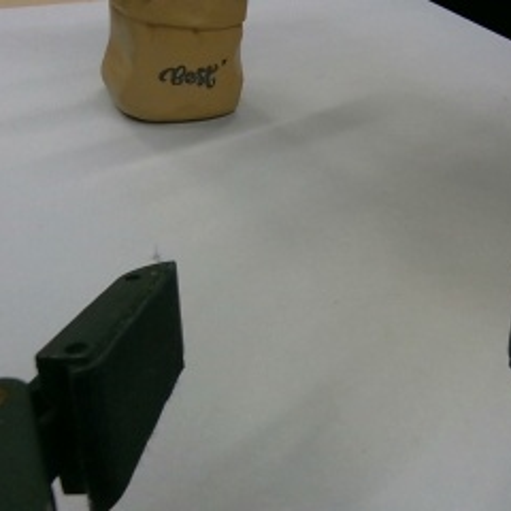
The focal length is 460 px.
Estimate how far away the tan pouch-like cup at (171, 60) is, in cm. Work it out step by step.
Real size ≈ 7.6 cm
Edges: (105, 60), (239, 60)
Size in the image = 239 - 105 = 134 px
Distance from the camera = focal length × real size / size in the image = 460 × 7.6 / 134 = 26.1 cm
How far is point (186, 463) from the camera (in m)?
0.147
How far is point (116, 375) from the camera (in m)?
0.068
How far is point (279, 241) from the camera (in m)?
0.227
